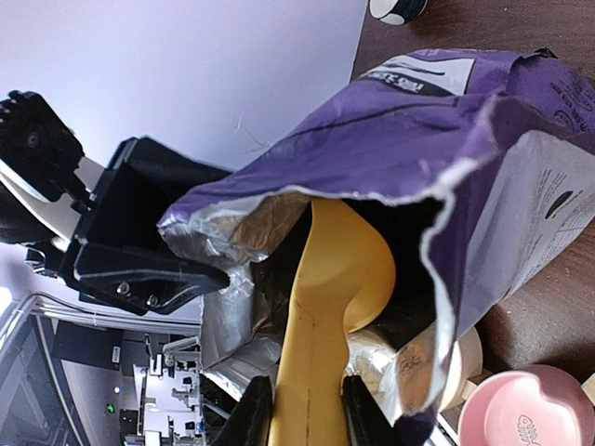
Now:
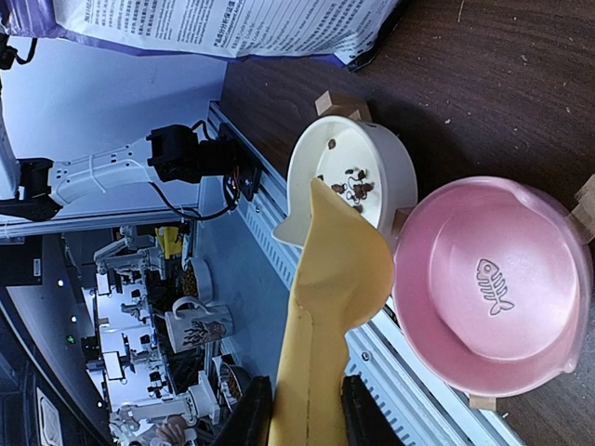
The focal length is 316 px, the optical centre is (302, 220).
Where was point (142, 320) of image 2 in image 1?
[191, 407]
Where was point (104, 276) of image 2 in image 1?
[159, 359]
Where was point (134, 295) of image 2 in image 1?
[185, 381]
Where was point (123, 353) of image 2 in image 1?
[165, 434]
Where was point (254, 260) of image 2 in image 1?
hidden
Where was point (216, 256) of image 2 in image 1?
hidden
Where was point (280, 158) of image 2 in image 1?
hidden
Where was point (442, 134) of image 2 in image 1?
[504, 321]
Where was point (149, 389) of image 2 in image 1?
out of view
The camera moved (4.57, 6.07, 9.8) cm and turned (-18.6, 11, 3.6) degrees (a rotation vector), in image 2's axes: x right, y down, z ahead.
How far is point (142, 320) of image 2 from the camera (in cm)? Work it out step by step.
Match in image 1: (191, 407)
Lens distortion: too large to triangulate
Depth by eye: about 333.8 cm
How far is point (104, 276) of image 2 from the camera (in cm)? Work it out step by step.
Match in image 1: (159, 359)
Lens distortion: too large to triangulate
Depth by eye: about 362.3 cm
